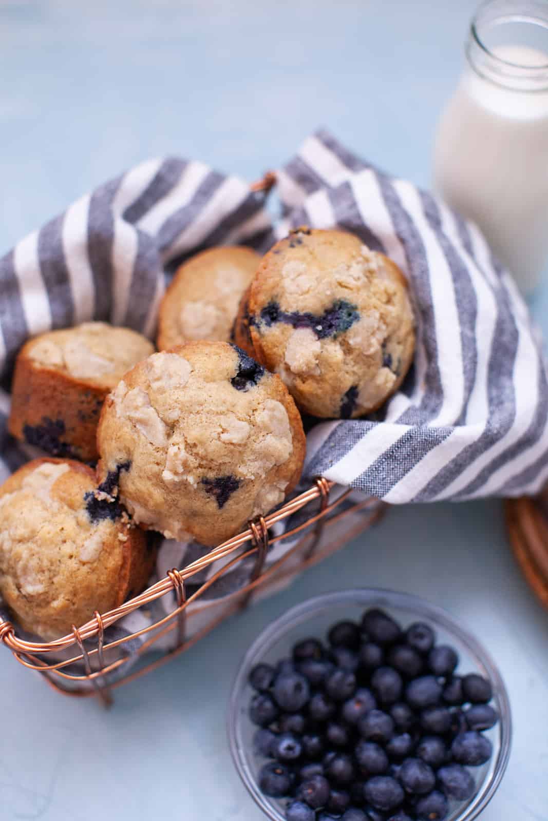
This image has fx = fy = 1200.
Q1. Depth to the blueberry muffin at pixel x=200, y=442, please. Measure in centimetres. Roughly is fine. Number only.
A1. 42

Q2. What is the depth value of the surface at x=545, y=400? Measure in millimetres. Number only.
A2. 481

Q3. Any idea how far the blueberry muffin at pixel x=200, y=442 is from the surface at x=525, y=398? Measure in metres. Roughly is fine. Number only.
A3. 0.14

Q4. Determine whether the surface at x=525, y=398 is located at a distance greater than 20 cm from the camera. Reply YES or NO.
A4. YES

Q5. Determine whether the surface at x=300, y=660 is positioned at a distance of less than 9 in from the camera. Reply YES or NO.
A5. NO

